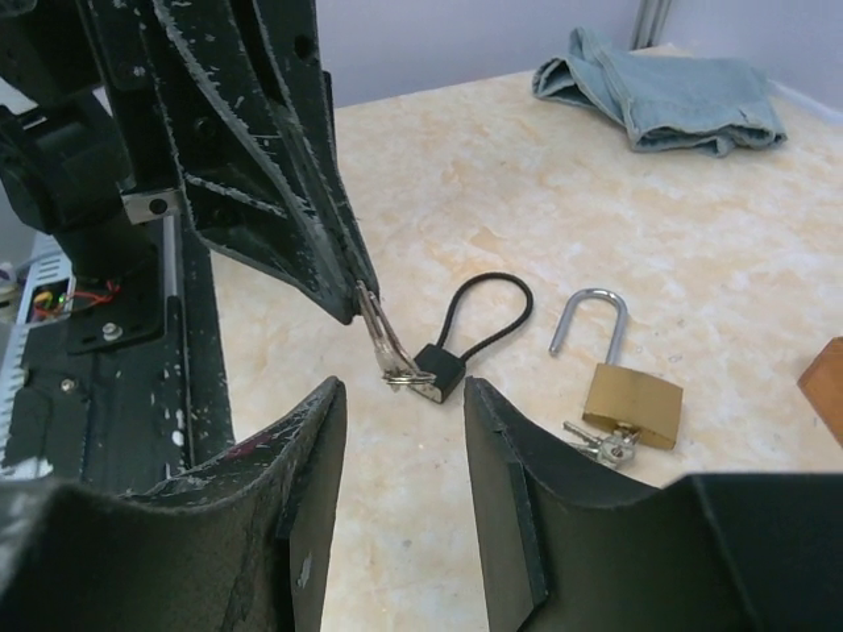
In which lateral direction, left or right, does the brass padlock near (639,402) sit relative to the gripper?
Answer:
Right.
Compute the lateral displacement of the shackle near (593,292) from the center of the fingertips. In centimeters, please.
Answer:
14.3 centimeters to the right.
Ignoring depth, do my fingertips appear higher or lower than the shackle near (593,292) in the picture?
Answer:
Lower.
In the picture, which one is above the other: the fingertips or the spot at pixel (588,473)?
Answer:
The fingertips.
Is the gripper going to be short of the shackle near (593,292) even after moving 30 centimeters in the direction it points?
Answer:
Nope.
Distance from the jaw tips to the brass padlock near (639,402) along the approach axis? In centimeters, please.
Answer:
9.0 centimeters.
